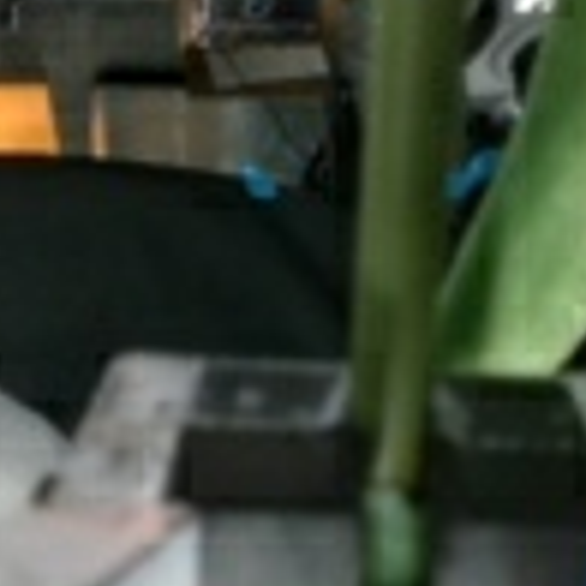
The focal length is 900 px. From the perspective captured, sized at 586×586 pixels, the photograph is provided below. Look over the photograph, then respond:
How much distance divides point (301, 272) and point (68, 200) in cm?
27.4

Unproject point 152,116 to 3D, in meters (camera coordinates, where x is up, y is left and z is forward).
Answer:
(0.410, 0.325, 2.144)

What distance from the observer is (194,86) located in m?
1.63

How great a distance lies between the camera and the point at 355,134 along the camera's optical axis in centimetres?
179.1

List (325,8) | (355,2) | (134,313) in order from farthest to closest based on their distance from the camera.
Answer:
(355,2), (325,8), (134,313)

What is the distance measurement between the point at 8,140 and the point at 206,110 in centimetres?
46.9

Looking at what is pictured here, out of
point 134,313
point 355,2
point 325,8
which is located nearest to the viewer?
point 134,313

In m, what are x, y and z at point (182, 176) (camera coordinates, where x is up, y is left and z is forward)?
(0.138, 0.130, 1.083)

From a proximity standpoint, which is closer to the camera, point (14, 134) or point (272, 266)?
point (272, 266)

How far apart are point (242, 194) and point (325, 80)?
622 millimetres

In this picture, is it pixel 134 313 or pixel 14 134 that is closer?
pixel 134 313

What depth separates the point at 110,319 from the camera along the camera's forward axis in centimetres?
102.2

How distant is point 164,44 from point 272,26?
22.65 inches

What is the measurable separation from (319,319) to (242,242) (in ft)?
0.42

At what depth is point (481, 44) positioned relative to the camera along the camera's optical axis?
168.7 cm

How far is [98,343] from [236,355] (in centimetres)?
15.2

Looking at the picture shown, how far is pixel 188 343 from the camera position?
40.52 inches

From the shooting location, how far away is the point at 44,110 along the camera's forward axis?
2145 millimetres

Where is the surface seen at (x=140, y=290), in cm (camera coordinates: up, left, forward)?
(0.3, 17.1, 103.1)

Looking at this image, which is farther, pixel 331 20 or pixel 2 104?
pixel 2 104

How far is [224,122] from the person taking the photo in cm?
218.2

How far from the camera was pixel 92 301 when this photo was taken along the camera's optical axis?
1.02m

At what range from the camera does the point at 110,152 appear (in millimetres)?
2205
